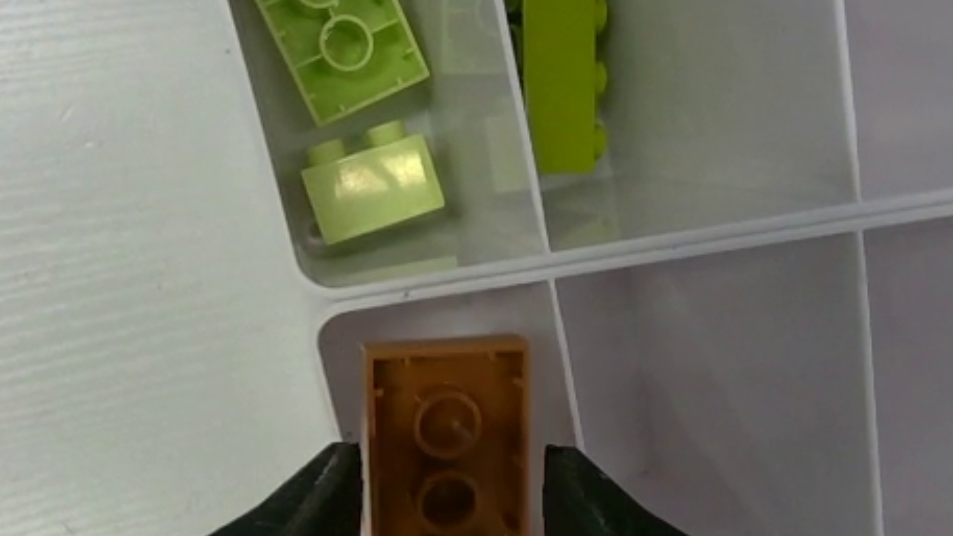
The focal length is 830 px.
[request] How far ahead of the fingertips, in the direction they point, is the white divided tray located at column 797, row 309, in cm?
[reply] That'd be 3.1 cm.
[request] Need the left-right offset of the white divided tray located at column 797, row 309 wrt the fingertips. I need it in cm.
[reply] Close to 6.9 cm right.
